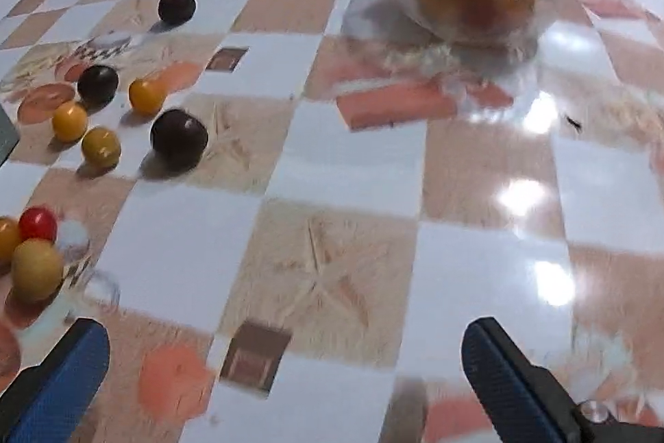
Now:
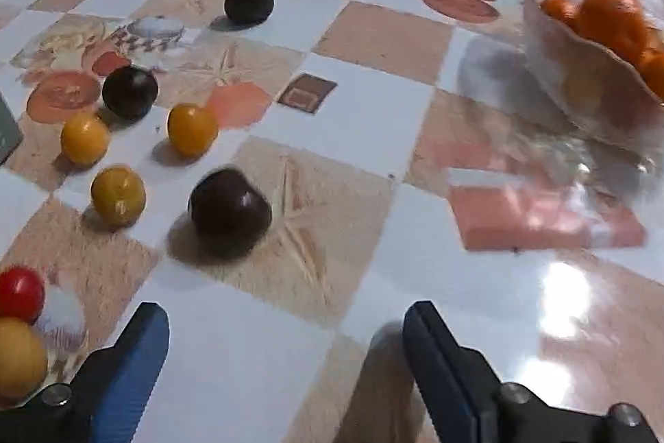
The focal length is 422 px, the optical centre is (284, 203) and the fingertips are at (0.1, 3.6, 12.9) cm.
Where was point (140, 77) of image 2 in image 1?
[104, 70]
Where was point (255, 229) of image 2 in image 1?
[198, 144]
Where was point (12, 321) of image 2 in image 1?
[37, 239]
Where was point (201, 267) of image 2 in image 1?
[165, 179]
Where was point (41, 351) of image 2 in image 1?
[59, 262]
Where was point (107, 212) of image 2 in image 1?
[95, 159]
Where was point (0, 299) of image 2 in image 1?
[25, 229]
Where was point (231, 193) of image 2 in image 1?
[177, 122]
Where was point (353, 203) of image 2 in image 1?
[266, 118]
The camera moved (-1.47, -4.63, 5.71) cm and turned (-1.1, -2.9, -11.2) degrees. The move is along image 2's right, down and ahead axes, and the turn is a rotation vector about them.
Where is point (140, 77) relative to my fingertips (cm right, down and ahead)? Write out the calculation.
Same point in image 1: (104, 70)
Lens distortion: too large to triangulate
Estimated depth ≈ 17.2 cm
Right of the camera ≈ -6.3 cm
Down from the camera ≈ -5.6 cm
Offset = (right, down, depth) - fingertips = (-6.3, -5.6, 17.2) - (0.1, 3.6, 12.9) = (-6.4, -9.2, 4.3) cm
Between the fingers? no
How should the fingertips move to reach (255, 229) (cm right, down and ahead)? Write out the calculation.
Same point in image 1: (198, 144)
Lens distortion: small
With the camera's turn undone = (198, 144) rotated by (1.1, 2.9, 11.2) degrees = (233, 123)
Parallax in y = 123 - 229 = -106 px
Pixels from centre = 123 - 203 = -80 px
Depth = (focal length × move down - pixels from centre × move ahead) / parallax = (422 × (-4.63) - (-80) × 5.71) / (-106) = (-1953.86 - (-456.8)) / (-106) = -1497.06 / (-106) = 14.1 cm
Right of the camera = (x - centre x) × depth / focal length = (255 - 284) × 14.1 / 422 = -1.0 cm
Down from the camera = (y - centre y) × depth / focal length = (229 - 203) × 14.1 / 422 = 0.9 cm
Offset = (right, down, depth) - fingertips = (-1.0, 0.9, 14.1) - (0.1, 3.6, 12.9) = (-1.1, -2.7, 1.2) cm
Between the fingers? no
